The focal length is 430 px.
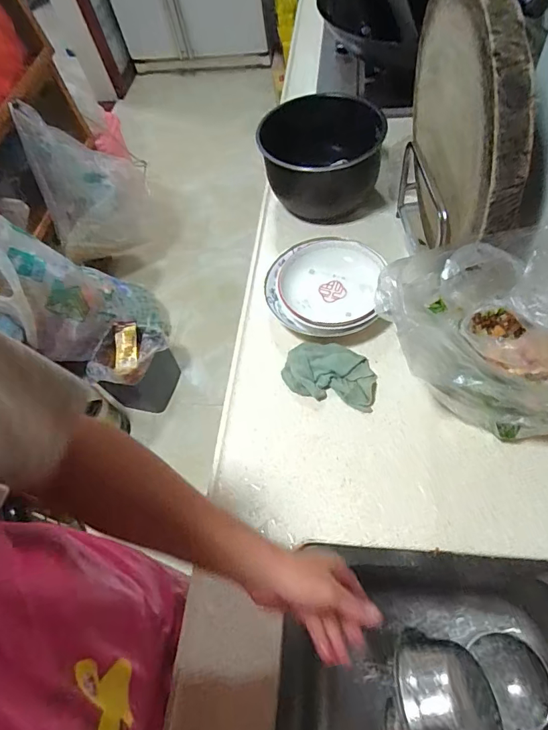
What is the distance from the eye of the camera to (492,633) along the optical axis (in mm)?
629

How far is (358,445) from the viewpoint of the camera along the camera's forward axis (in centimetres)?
61.2

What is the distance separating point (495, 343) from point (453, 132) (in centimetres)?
29.5

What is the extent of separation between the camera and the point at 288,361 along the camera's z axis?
0.670m

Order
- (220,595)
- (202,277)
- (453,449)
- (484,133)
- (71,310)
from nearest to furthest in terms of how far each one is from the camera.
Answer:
(484,133), (220,595), (453,449), (71,310), (202,277)

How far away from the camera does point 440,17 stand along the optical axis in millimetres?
559

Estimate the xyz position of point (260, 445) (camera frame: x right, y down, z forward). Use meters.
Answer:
(-0.018, 0.116, 0.635)

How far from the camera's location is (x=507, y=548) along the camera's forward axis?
0.515 m

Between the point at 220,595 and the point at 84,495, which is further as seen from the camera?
the point at 220,595

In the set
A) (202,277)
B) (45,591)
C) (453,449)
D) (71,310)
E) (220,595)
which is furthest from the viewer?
(202,277)

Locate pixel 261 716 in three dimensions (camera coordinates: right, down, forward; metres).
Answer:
(-0.012, 0.378, 0.475)

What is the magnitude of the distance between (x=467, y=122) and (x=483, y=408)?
14.27 inches

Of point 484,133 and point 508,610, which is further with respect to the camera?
point 508,610

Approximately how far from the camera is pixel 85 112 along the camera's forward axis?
74.04 inches

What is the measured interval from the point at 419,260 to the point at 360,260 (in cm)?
24.0

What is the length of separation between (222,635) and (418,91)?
86.0 cm

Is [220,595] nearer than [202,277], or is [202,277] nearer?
[220,595]

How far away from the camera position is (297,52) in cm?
146.7

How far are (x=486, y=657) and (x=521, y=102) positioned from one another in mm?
718

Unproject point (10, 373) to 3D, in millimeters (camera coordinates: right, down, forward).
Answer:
(-175, 6, 302)

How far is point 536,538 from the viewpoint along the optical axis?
1.708 ft

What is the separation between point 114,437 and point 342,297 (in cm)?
44.8

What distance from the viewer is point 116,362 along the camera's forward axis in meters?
1.480
